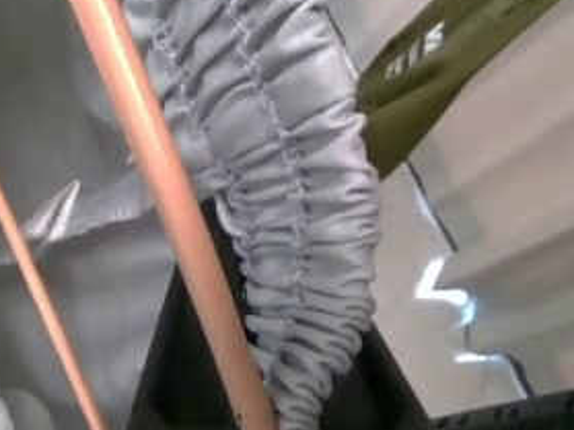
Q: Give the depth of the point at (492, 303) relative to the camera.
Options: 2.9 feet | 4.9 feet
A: 4.9 feet
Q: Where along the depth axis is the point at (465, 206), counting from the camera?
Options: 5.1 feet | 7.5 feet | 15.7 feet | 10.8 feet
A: 5.1 feet
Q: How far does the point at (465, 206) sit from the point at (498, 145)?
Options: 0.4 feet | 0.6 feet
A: 0.6 feet
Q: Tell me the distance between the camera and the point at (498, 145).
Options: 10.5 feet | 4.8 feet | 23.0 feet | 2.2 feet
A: 4.8 feet
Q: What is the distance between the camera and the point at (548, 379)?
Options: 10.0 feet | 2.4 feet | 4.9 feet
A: 4.9 feet
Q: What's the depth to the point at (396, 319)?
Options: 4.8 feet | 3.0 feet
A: 4.8 feet
